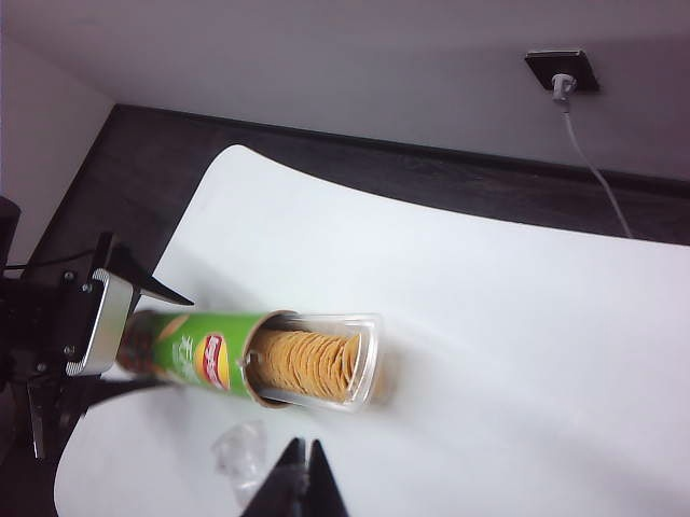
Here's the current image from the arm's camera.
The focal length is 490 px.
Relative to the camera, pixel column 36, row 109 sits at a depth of 306.1 cm.
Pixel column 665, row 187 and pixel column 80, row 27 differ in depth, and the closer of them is pixel column 665, row 187.
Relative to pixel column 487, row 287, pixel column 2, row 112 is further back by 263.3 cm.
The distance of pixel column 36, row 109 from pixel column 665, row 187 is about 342.7 cm.
